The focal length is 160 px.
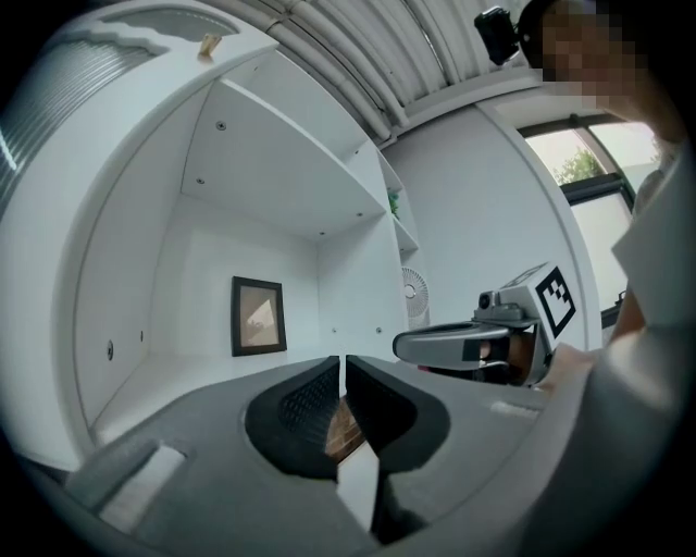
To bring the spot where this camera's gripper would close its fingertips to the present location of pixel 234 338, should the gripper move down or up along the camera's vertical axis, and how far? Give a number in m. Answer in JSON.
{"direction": "down", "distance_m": 0.063}

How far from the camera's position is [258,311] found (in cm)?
31.3

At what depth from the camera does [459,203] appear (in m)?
0.776

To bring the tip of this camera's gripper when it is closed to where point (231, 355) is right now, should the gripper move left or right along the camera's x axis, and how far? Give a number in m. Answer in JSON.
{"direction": "left", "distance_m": 0.230}

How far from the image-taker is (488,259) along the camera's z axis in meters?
0.659

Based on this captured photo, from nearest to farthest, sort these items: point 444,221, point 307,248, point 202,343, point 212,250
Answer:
point 202,343
point 212,250
point 307,248
point 444,221

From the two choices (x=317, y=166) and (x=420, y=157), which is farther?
(x=420, y=157)

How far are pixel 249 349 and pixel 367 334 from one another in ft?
0.812

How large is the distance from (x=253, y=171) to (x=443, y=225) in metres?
0.920

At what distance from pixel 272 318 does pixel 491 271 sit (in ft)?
3.022

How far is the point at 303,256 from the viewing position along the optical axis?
0.458 meters

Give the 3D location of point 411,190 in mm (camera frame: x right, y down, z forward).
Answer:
(426, -565, 972)

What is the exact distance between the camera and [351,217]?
0.388 metres

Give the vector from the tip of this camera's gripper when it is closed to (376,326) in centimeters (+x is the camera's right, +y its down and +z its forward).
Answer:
(5.7, 5.8, 23.7)

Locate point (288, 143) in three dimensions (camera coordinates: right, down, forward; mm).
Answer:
(-85, -193, 192)

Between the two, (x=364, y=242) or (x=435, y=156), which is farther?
(x=435, y=156)

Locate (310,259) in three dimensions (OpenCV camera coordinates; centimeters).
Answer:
(-10.8, -5.0, 47.5)

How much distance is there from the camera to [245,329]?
0.281m

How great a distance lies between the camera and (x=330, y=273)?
45.9cm

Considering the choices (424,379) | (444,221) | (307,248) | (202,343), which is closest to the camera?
(424,379)

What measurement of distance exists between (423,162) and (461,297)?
3.028 ft

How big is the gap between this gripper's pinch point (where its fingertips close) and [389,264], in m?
0.268

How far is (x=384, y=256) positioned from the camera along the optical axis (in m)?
0.363

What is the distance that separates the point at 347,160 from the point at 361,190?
12.19 inches

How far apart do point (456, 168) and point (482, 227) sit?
0.437 m

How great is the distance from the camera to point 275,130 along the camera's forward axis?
16.8 cm
